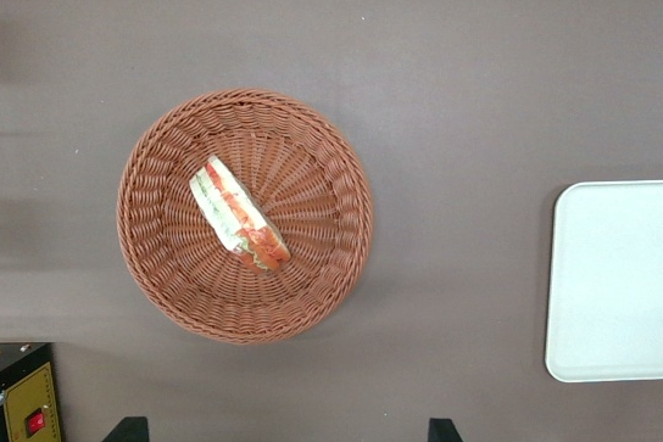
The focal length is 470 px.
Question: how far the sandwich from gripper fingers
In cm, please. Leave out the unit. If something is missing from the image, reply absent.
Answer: 34.7

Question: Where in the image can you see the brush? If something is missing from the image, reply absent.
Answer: absent

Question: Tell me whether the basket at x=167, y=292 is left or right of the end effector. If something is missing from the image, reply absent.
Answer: left

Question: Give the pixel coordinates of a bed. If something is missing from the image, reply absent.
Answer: absent

